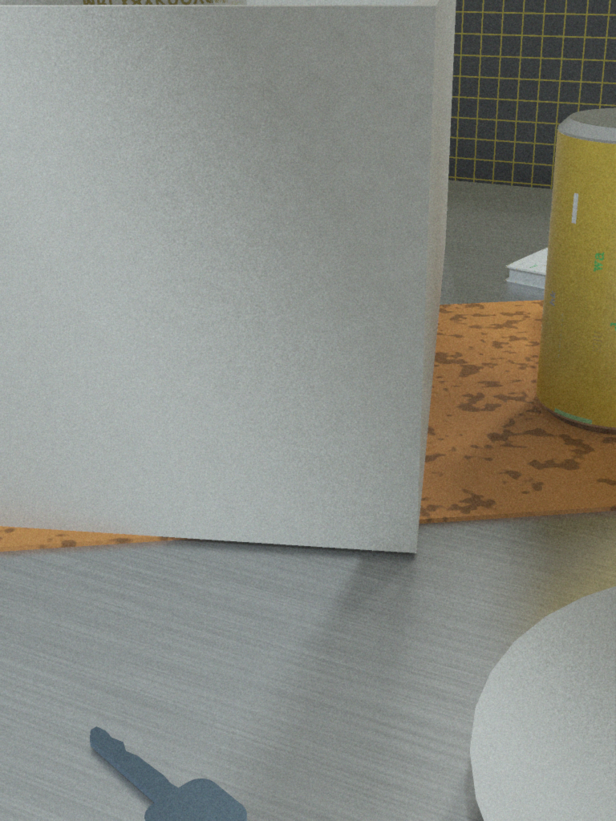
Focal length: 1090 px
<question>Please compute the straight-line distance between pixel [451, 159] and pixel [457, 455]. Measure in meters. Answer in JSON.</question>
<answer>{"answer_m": 0.604}</answer>
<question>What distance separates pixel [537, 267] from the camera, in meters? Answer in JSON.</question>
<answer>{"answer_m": 0.643}</answer>
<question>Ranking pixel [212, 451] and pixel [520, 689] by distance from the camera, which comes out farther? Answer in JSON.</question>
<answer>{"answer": "pixel [212, 451]"}</answer>
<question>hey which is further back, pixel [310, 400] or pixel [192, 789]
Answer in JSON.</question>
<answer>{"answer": "pixel [310, 400]"}</answer>
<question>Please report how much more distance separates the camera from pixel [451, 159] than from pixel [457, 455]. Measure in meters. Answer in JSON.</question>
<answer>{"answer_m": 0.548}</answer>
